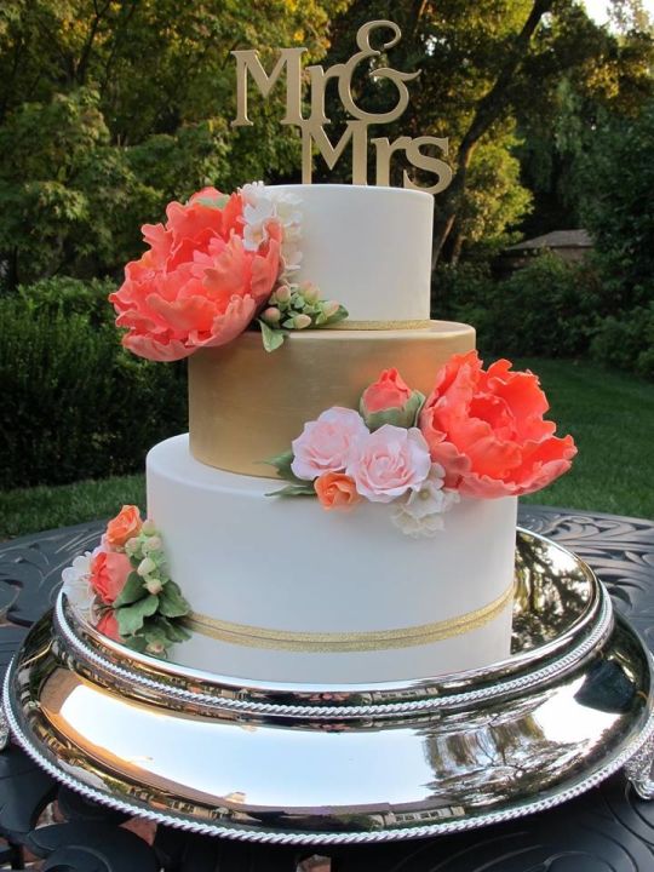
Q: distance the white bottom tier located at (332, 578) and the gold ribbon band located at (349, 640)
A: About 4.4cm.
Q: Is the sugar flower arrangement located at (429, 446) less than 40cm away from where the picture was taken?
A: Nope
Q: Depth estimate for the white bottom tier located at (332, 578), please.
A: I'd say 83.1cm.
